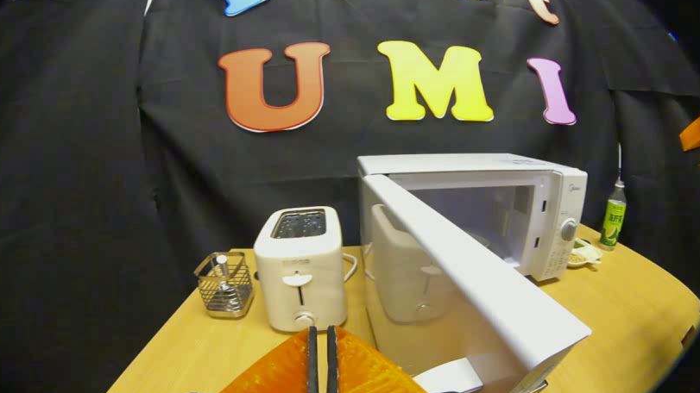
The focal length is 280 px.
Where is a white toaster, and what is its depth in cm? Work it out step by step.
Location: (296, 248)
Edge pixels: (258, 271), (342, 266)
Size in the image = sqrt((342 - 258)**2 + (271 - 266)**2) = 84 px
Actual size ~ 11.3 cm
Depth = focal length * actual size / size in the image = 280 * 11.3 / 84 = 37.7 cm
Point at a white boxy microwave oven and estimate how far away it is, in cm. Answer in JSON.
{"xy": [469, 215], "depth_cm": 55.7}
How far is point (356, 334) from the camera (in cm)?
37.2
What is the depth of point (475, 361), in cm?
9.1
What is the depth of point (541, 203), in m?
0.386
